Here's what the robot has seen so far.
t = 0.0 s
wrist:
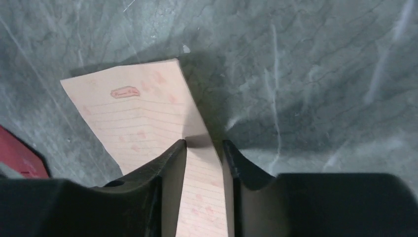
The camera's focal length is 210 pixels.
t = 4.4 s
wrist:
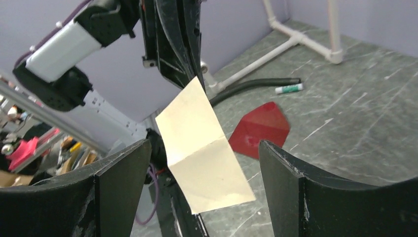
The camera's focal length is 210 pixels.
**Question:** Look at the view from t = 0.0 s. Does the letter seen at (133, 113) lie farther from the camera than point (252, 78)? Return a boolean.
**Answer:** true

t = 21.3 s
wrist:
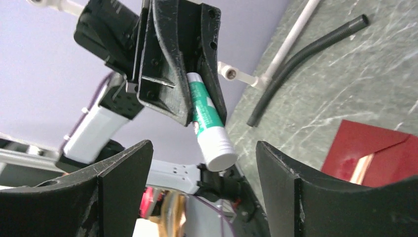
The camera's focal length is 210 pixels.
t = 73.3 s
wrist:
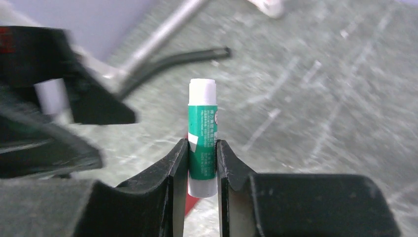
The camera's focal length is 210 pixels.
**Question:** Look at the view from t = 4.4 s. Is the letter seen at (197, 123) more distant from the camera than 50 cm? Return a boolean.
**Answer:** false

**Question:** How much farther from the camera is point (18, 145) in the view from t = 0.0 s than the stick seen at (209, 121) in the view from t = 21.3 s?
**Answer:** 20.8 cm

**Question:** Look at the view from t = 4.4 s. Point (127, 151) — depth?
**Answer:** 12.0 cm

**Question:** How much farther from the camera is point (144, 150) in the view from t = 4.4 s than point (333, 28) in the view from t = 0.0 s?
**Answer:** 4.5 cm

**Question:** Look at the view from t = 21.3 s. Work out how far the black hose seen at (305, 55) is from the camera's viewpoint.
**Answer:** 53.0 cm

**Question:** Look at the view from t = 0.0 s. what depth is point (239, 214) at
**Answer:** 7.8 cm

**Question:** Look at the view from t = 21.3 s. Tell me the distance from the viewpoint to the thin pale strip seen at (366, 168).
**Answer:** 34.4 cm

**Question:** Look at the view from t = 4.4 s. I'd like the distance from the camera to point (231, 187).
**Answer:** 22.0 cm

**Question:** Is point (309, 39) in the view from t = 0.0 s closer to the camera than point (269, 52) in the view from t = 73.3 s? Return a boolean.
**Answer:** true

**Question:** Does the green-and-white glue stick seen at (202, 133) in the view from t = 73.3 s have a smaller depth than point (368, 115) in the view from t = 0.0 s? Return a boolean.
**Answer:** false

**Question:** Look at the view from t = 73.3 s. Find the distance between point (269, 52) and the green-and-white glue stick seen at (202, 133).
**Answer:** 34.9 cm

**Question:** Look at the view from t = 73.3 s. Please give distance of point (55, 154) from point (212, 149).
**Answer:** 11.2 cm

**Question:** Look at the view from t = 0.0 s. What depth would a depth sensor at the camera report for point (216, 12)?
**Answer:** 11.0 cm

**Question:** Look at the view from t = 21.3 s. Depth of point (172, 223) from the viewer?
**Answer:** 82.1 cm

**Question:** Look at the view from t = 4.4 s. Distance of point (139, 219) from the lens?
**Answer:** 63.9 cm

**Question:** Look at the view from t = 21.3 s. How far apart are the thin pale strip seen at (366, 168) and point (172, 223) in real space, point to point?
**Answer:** 70.6 cm

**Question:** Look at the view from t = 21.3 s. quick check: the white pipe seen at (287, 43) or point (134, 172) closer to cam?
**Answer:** point (134, 172)

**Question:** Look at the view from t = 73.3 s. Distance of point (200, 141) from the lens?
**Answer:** 13.7 cm

